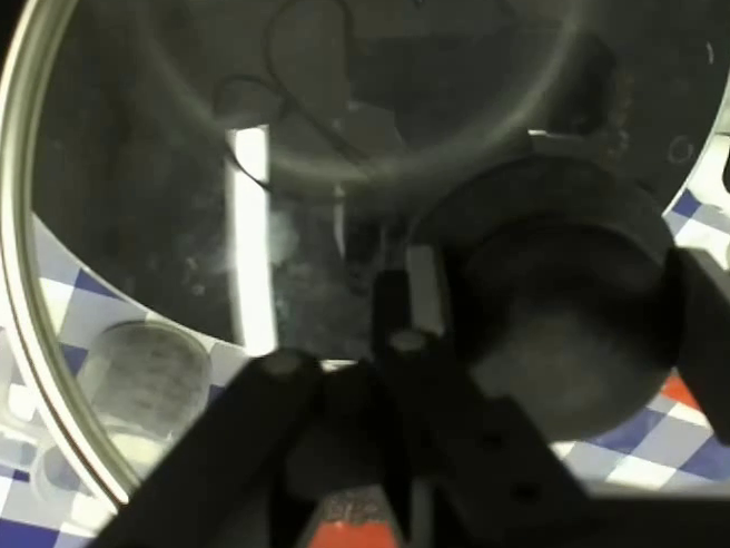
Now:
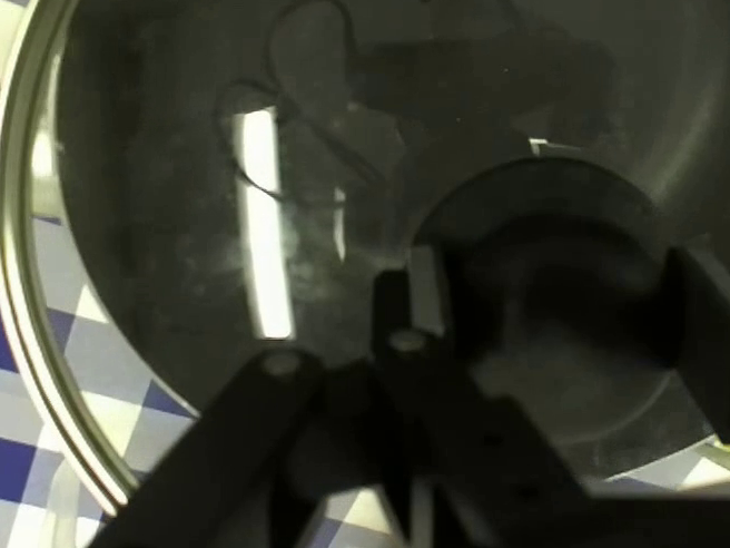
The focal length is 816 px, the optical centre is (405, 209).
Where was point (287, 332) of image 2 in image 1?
hidden
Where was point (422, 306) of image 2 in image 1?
on the gripper
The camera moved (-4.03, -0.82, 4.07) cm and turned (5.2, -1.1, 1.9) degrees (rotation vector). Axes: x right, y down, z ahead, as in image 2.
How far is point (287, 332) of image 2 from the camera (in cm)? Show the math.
In image 1: hidden, so can't triangulate
Depth ~ 20.3 cm
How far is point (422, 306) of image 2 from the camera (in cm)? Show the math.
In image 1: it moves with the camera, so can't triangulate
Depth ~ 14.1 cm
